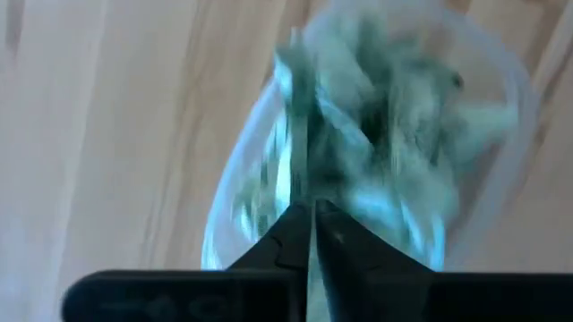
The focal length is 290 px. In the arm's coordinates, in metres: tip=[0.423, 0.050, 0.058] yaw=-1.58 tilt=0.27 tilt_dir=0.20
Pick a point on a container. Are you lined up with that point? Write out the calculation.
Container: at (492, 72)
Spot straight below the gripper: (312, 190)
Gap right in the picture ≈ 0.092 m
Gap up in the picture ≈ 0.063 m
Picture right, in the arm's axes = (cos(yaw), sin(yaw)) = (cos(-1.58), sin(-1.58)) = (-0.009, -1.000)
Picture up, in the arm's axes = (-sin(yaw), cos(yaw)) = (1.000, -0.009)
Move = gap right * picture right + gap up * picture up = 0.092 * (-0.009, -1.000) + 0.063 * (1.000, -0.009) = (0.062, -0.093) m
Goal = tip + move = (0.423, 0.050) + (0.062, -0.093) = (0.485, -0.043) m
Length of the move = sqrt(0.062^2 + (-0.093)^2) = 0.112 m
Lined up (within 0.02 m)? 0.112 >= 0.02, so no
